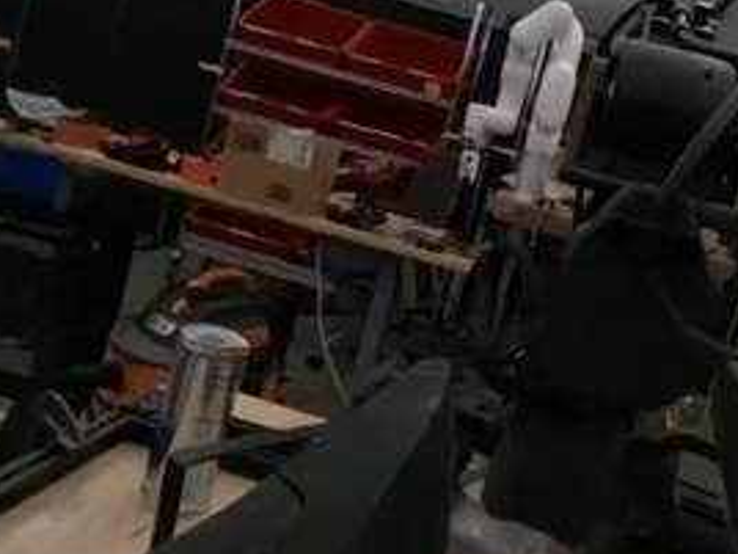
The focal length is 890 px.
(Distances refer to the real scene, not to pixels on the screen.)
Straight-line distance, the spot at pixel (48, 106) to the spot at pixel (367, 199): 1.175 m.
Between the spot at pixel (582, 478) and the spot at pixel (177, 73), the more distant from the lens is the spot at pixel (177, 73).
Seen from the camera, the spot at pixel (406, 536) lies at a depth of 0.078 m.
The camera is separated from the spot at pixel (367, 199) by 3.266 m.
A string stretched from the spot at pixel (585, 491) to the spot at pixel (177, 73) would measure 4.619 m.
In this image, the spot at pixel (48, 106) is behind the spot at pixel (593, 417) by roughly 3.029 m.
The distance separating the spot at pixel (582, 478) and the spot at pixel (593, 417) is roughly 0.026 m.
